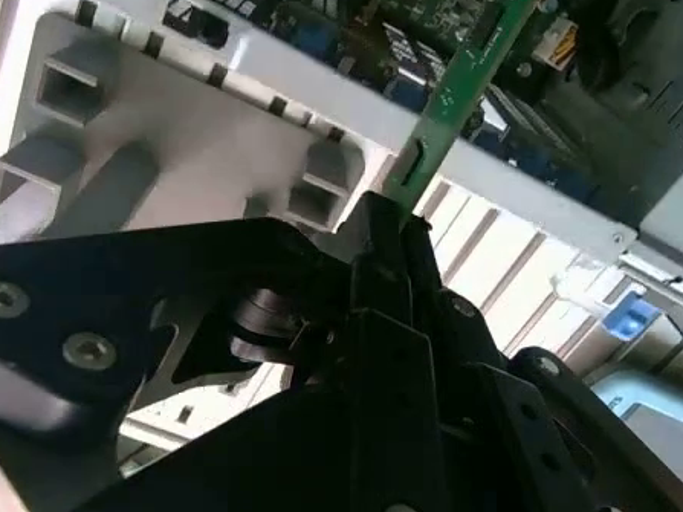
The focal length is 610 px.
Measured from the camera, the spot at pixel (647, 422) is 473 millimeters away.
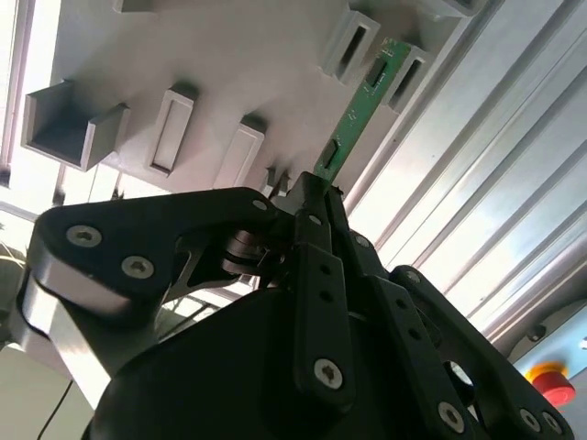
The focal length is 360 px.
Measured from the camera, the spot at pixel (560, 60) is 221 millimeters away.
